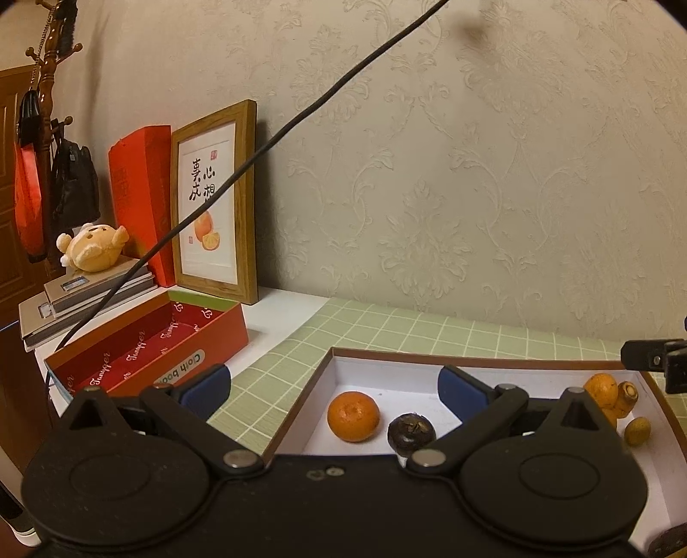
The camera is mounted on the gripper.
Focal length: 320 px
[request] Looking at this photo, what's the depth of the spot at (184,141)?
[reply] Approx. 56.3 cm.
[request] Looking at this photo, what's the depth of the white tray seen at (344,369)?
[reply] Approx. 31.8 cm.
[request] Looking at this photo, what's the depth of the spot at (366,211)?
[reply] Approx. 47.2 cm.
[request] Looking at this photo, what's the depth of the red box seen at (142,344)?
[reply] Approx. 42.8 cm.
[request] Looking at this photo, what's the depth of the spot at (324,347)?
[reply] Approx. 39.2 cm.
[request] Looking at this photo, what's the depth of the mandarin seen at (353,415)?
[reply] Approx. 24.2 cm.
[request] Find the distance between the spot at (176,414) and the camera.
[reply] Approx. 7.5 cm.
[request] How distant is the spot at (184,141) from the mandarin seen at (353,415)?
[reply] Approx. 62.0 cm.
